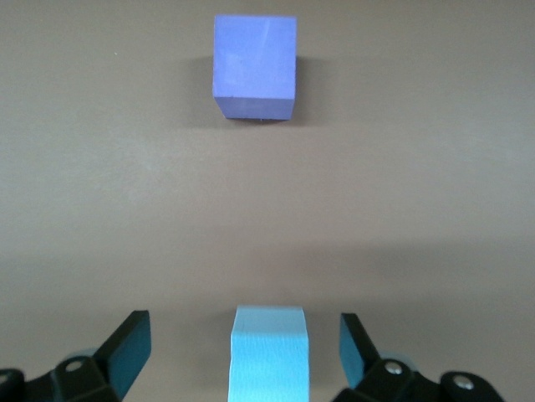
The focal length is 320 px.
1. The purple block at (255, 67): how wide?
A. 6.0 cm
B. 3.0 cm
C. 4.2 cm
A
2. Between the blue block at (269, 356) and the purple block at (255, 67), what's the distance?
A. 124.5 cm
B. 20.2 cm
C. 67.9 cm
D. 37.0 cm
B
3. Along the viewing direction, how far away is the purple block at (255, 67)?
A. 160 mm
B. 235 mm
B
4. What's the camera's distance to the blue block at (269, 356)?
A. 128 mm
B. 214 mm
B
